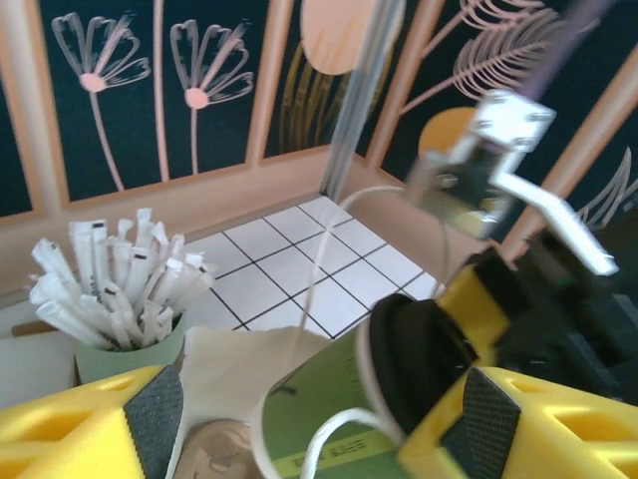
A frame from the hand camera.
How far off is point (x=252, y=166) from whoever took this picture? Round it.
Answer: 0.77 meters.
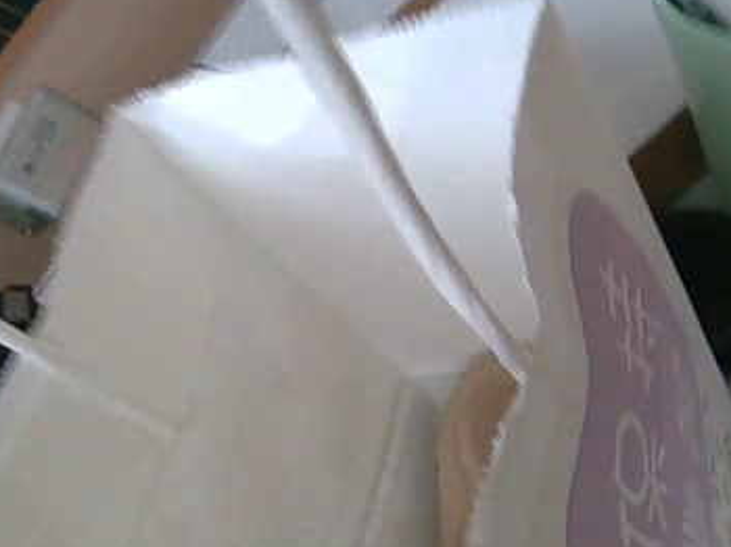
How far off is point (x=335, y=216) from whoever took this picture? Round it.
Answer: 0.22 meters.
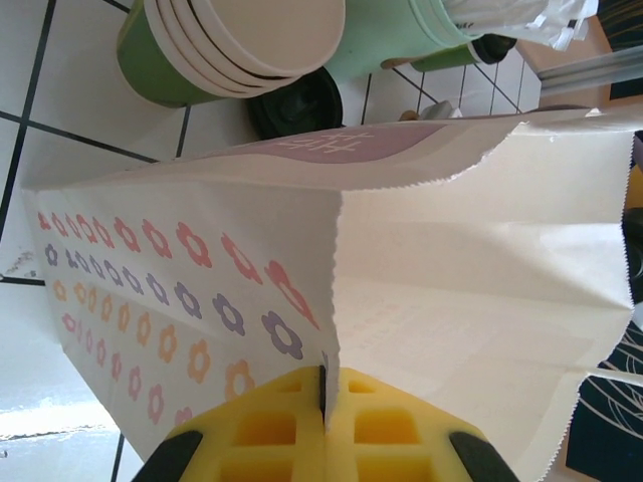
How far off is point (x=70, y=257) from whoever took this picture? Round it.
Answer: 0.21 meters.
